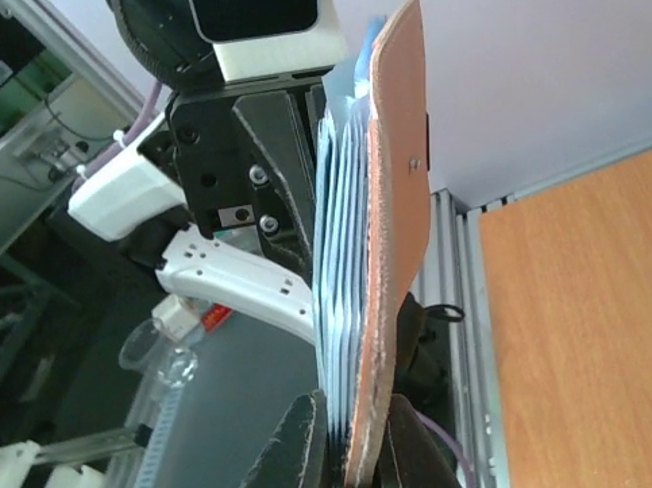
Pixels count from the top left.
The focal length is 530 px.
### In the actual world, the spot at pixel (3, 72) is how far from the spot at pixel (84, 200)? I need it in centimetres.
42.7 cm

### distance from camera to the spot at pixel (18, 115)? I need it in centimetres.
81.8 cm

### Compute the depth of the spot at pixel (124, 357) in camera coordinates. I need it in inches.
32.5 in

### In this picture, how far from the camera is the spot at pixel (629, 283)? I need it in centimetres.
51.9 cm

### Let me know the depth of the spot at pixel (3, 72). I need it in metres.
0.742 m

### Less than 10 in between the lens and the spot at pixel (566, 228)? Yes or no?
no

